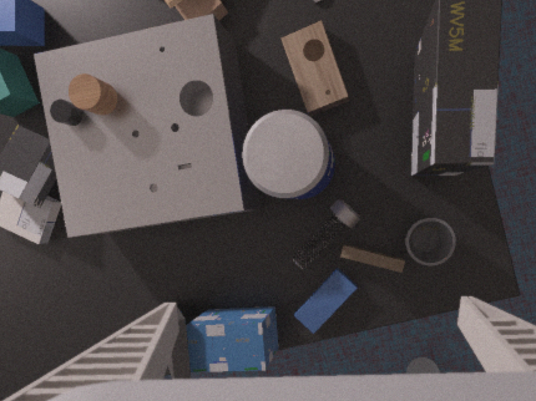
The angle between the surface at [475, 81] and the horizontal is 0°.
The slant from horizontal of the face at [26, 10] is 90°.
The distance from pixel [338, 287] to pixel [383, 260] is 2 inches.
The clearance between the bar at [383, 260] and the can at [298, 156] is 2 inches.
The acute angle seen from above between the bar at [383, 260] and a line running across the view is 14°.
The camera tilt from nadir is 11°.
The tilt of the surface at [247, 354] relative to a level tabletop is 0°.
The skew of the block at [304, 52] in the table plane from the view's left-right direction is 70°.
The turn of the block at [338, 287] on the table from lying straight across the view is 48°.
